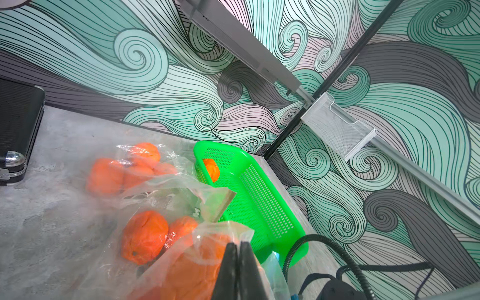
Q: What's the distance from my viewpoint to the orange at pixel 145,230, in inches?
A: approx. 10.8 inches
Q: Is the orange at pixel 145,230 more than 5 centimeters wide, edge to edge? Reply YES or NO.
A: YES
